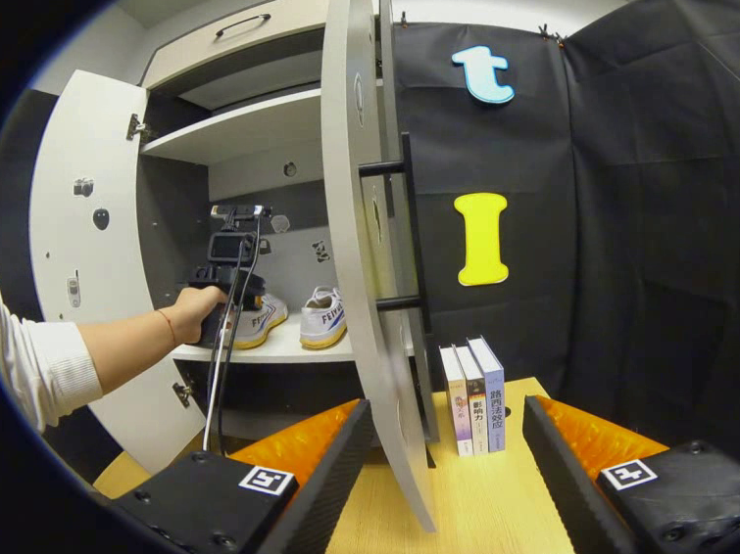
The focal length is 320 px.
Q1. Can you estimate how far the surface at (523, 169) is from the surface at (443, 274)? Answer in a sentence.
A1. The real-world distance between the surface at (443, 274) and the surface at (523, 169) is approximately 478 mm.

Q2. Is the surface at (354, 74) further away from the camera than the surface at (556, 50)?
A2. no

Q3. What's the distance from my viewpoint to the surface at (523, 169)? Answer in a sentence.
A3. The range from the camera to the surface at (523, 169) is 875 mm.

